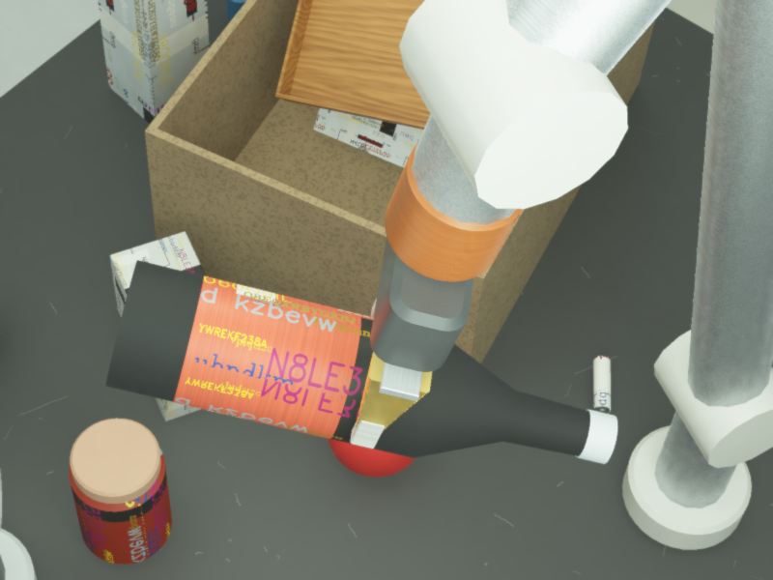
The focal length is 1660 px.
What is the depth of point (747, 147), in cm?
91.2
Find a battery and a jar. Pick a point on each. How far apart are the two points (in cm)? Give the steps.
Battery: pixel (602, 384), depth ≈ 140.2 cm
Jar: pixel (120, 491), depth ≈ 121.0 cm
Gap across the image ≈ 38.1 cm
Depth gap = 140.2 − 121.0 = 19.2 cm
Straight-line distance = √(gap across the image² + depth gap²) = √(38.1² + 19.2²) = 42.7 cm
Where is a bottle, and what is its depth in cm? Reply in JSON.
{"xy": [318, 372], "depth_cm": 95.0}
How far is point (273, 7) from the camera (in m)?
1.47
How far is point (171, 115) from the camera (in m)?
1.35
